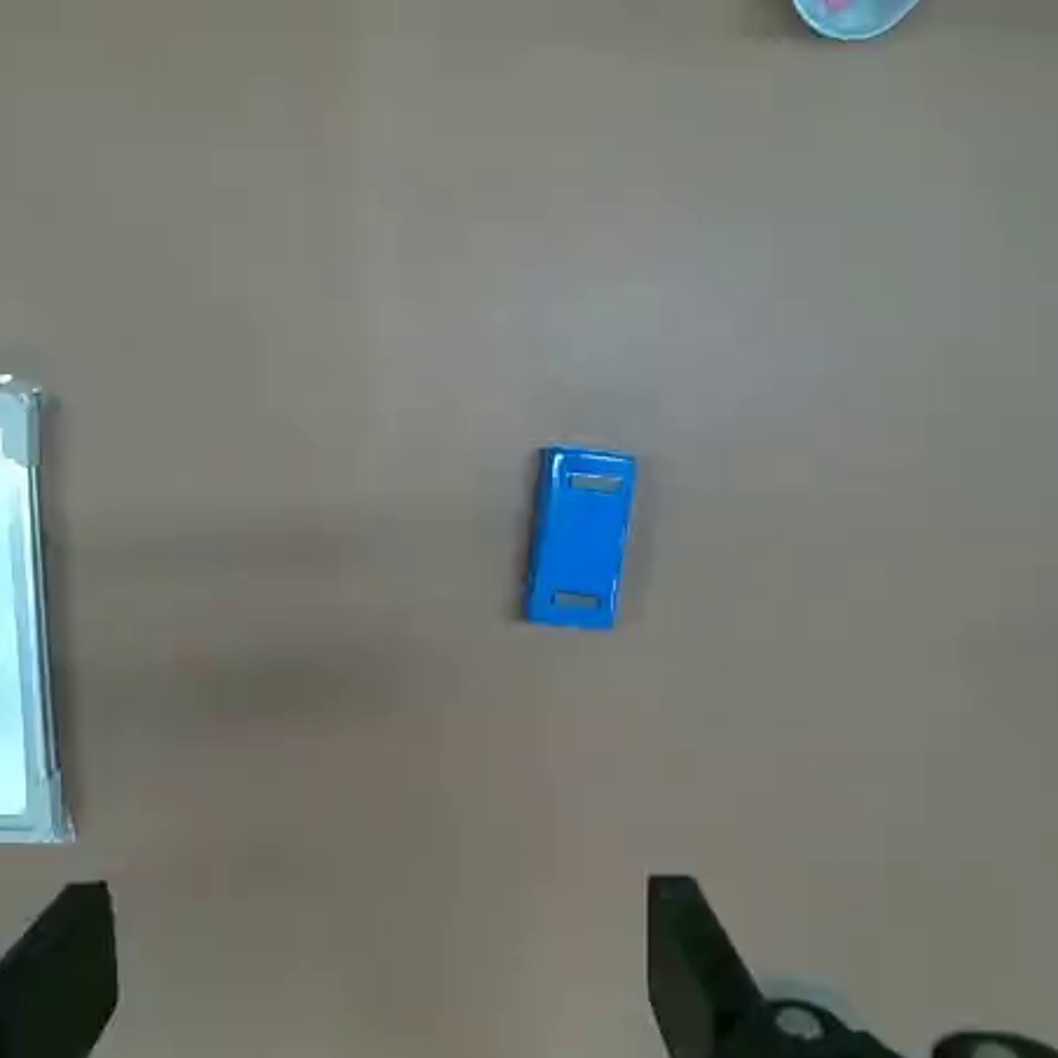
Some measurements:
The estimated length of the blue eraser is 4.3 inches.
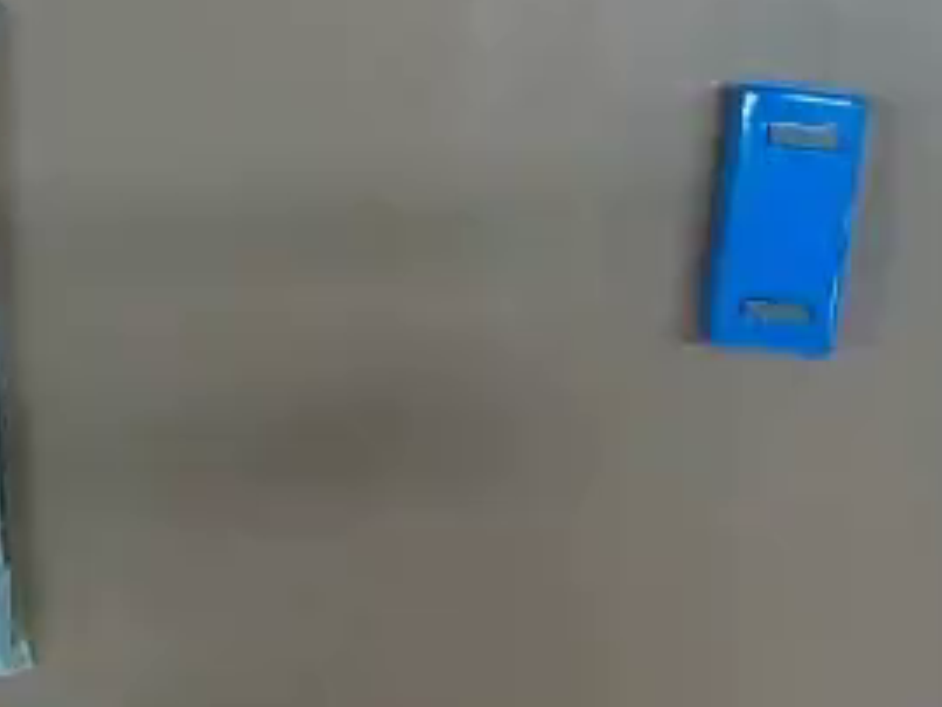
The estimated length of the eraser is 4.3 inches.
